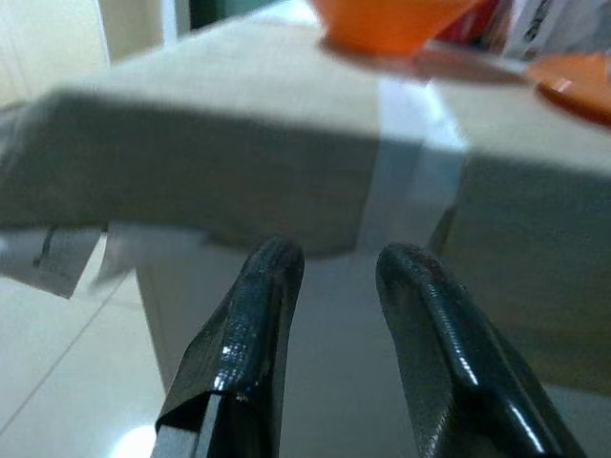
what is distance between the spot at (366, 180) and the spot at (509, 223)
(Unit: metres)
I'd say 0.085m.
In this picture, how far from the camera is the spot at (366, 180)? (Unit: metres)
0.218m from the camera.
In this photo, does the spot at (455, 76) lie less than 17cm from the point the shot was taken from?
no
